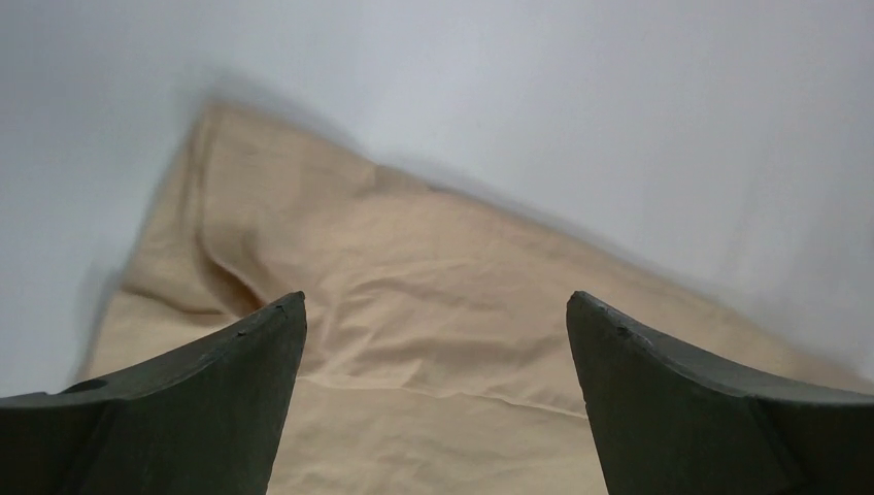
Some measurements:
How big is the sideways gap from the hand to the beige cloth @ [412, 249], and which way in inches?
0.6 inches to the left.

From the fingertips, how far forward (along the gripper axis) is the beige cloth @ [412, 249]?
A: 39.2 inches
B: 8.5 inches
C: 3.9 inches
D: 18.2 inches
C

